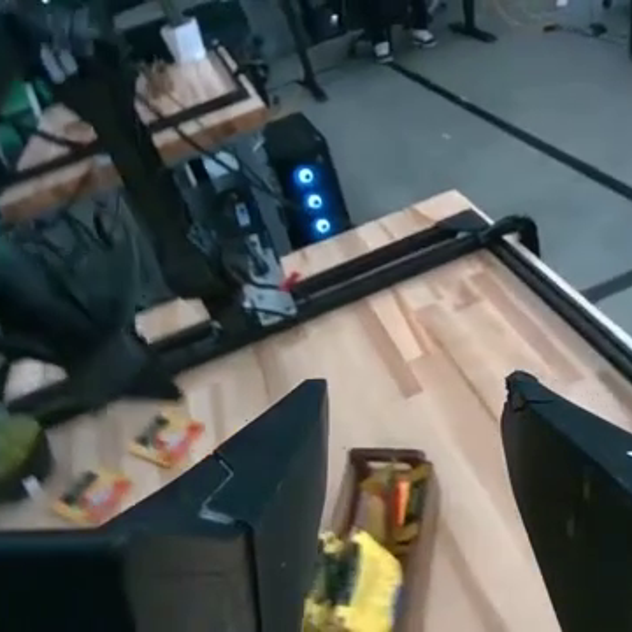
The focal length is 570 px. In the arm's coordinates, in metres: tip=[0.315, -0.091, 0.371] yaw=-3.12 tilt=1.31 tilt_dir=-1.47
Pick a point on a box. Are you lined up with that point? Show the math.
Box: pixel (364, 455)
Where the gripper would land if lowered vertically: below the image
Error right in the image ~ -0.106 m
Error up in the image ~ 0.256 m
Image right, in the arm's axes = (cos(yaw), sin(yaw)) = (cos(-3.12), sin(-3.12)) = (-1.000, -0.022)
Image up, in the arm's axes = (-sin(yaw), cos(yaw)) = (0.022, -1.000)
Move = error right * image right + error up * image up = -0.106 * (-1.000, -0.022) + 0.256 * (0.022, -1.000) = (0.112, -0.254) m
Goal = tip + move = (0.315, -0.091) + (0.112, -0.254) = (0.427, -0.345) m
Length of the move = sqrt(0.112**2 + (-0.254)**2) = 0.278 m
Lined up (within 0.02 m)? 0.278 >= 0.02, so no
